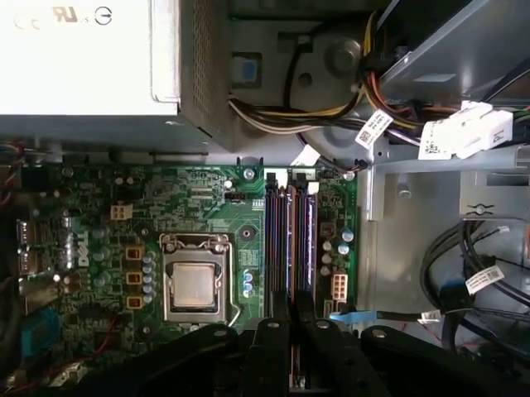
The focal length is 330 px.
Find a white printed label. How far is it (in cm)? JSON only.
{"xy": [490, 275], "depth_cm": 21.8}
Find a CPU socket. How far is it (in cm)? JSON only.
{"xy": [197, 260], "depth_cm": 23.7}
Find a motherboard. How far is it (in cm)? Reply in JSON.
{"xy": [138, 255], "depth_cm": 23.4}
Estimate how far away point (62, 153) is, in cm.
23.9
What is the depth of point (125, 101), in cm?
9.3
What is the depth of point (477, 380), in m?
0.079
